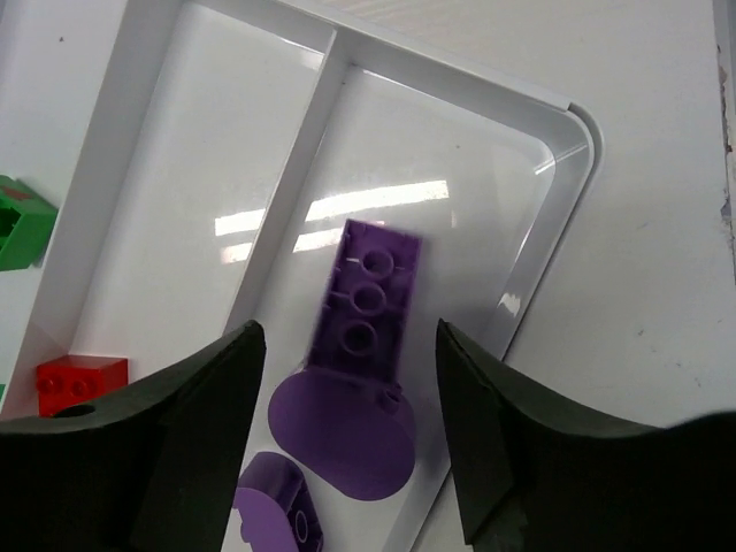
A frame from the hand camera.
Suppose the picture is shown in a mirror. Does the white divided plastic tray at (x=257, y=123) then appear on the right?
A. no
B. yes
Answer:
B
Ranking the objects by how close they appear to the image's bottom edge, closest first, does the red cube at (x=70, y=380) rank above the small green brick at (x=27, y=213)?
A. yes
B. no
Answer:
A
